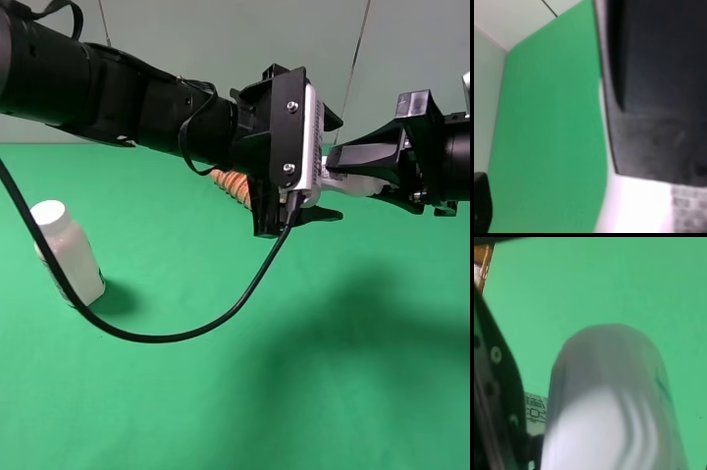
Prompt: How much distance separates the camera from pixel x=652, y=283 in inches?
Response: 19.1 inches

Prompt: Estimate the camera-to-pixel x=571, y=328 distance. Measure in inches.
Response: 22.7 inches

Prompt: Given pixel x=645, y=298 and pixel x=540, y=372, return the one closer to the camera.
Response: pixel x=645, y=298

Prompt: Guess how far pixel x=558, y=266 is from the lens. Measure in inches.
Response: 25.4 inches

